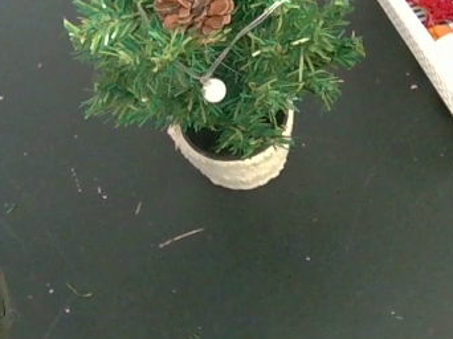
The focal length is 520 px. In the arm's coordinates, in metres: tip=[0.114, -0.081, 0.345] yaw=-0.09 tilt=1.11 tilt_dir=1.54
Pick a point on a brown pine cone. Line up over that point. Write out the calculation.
Brown pine cone: pixel (195, 3)
Going straight down, the gripper lands: below the image
Offset right in the image: about -0.044 m
Offset up in the image: about 0.185 m
Image right, in the arm's axes = (cos(yaw), sin(yaw)) = (cos(-0.09), sin(-0.09)) = (0.996, -0.090)
Image up, in the arm's axes = (-sin(yaw), cos(yaw)) = (0.090, 0.996)
Move = offset right * image right + offset up * image up = -0.044 * (0.996, -0.090) + 0.185 * (0.090, 0.996) = (-0.027, 0.188) m
New position = tip + move = (0.114, -0.081) + (-0.027, 0.188) = (0.087, 0.107) m
Length of the move = sqrt((-0.027)^2 + 0.188^2) = 0.190 m
Lined up already (within 0.02 m)? 0.190 >= 0.02, so no
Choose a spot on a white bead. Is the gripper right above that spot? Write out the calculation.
White bead: pixel (212, 89)
Going straight down, the gripper lands: below the image
Offset right in the image: about -0.046 m
Offset up in the image: about 0.178 m
Image right, in the arm's axes = (cos(yaw), sin(yaw)) = (cos(-0.09), sin(-0.09)) = (0.996, -0.090)
Image up, in the arm's axes = (-sin(yaw), cos(yaw)) = (0.090, 0.996)
Move = offset right * image right + offset up * image up = -0.046 * (0.996, -0.090) + 0.178 * (0.090, 0.996) = (-0.030, 0.181) m
New position = tip + move = (0.114, -0.081) + (-0.030, 0.181) = (0.084, 0.100) m
Length of the move = sqrt((-0.030)^2 + 0.181^2) = 0.183 m
Lined up (within 0.02 m)? 0.183 >= 0.02, so no
